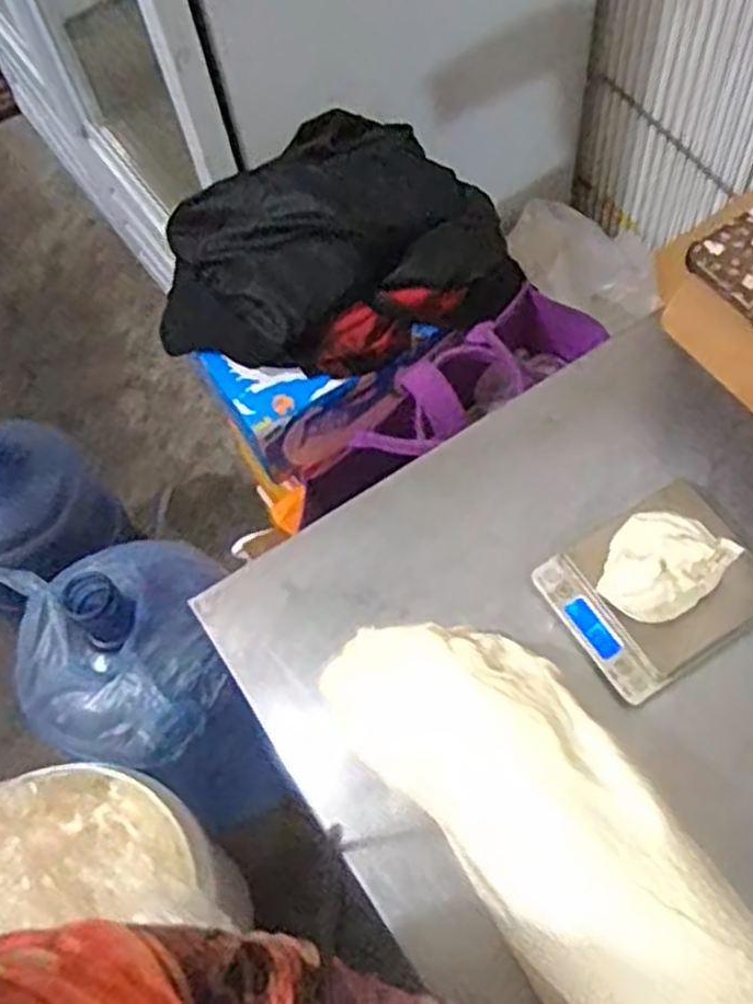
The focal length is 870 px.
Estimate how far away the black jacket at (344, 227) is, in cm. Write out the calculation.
Opposite edges: (171, 282), (526, 279)
True size ≈ 38.0 cm
Size in the image = √((526 − 171)² + (282 − 279)²) = 355 px
Depth = focal length × true size / size in the image = 870 × 38.0 / 355 = 93.1 cm
